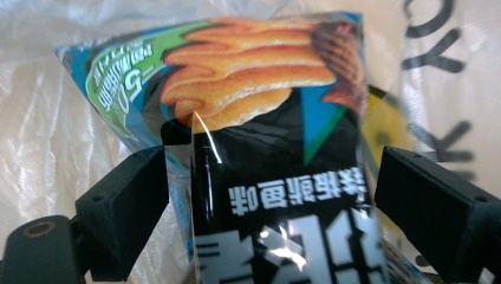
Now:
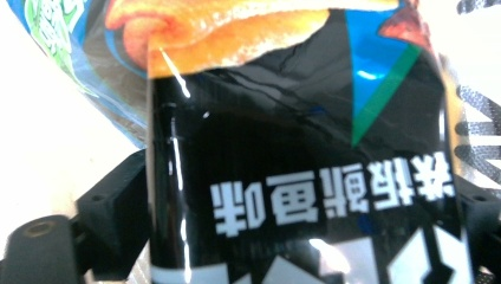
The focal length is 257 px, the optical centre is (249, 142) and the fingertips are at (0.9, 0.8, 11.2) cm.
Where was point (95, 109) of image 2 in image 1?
[128, 151]
